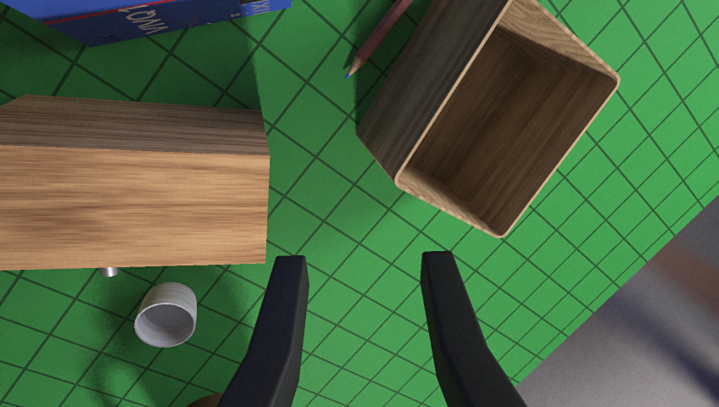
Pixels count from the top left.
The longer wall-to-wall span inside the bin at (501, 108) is 9.5 centimetres.
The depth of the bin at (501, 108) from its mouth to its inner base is 7.6 centimetres.
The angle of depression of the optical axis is 61 degrees.
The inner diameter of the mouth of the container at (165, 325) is 3.3 centimetres.
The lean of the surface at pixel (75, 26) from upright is 18 degrees.
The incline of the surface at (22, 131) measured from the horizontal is 90 degrees.
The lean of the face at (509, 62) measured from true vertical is 90 degrees.
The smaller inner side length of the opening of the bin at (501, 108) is 7.3 centimetres.
